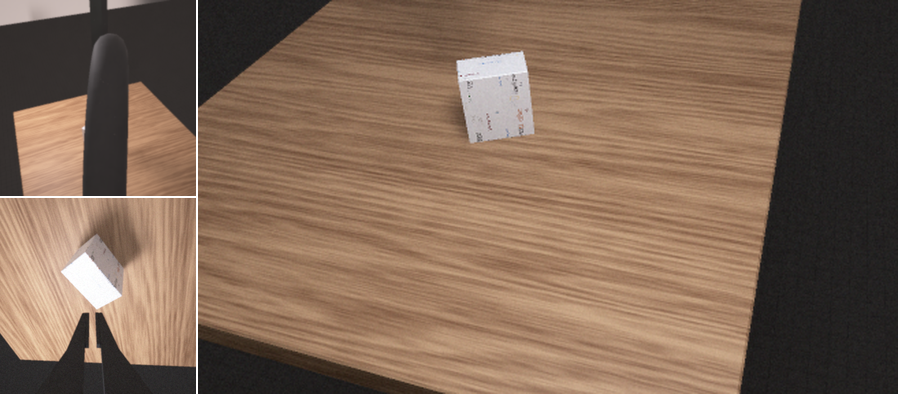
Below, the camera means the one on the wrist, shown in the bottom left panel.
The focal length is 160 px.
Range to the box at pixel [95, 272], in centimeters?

19.7 cm or so.

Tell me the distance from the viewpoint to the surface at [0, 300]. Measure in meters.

Approximately 0.372 m.

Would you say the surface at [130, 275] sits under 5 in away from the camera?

no

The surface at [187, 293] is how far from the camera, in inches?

Approximately 11.3 in.

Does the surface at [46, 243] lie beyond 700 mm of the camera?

no

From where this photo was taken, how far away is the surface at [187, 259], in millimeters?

The camera is 252 mm from the surface at [187, 259].

